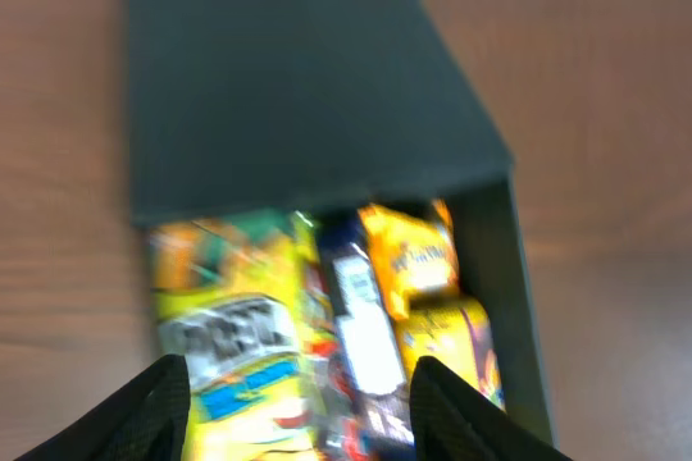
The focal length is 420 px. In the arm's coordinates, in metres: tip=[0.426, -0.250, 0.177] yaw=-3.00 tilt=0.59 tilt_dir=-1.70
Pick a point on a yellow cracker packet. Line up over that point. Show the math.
Yellow cracker packet: pixel (411, 250)
Spot straight below the gripper: (253, 323)
Offset right in the image ≈ 0.092 m
Offset up in the image ≈ 0.039 m
Image right, in the arm's axes = (cos(yaw), sin(yaw)) = (cos(-3.00), sin(-3.00)) = (-0.990, -0.141)
Image up, in the arm's axes = (-sin(yaw), cos(yaw)) = (0.141, -0.990)
Move = offset right × image right + offset up × image up = 0.092 × (-0.990, -0.141) + 0.039 × (0.141, -0.990) = (-0.086, -0.052) m
Target = tip + move = (0.426, -0.250) + (-0.086, -0.052) = (0.340, -0.302) m
Length of the move = √((-0.086)² + (-0.052)²) = 0.100 m
Lined up already (within 0.02 m)? 0.100 ≥ 0.02, so no
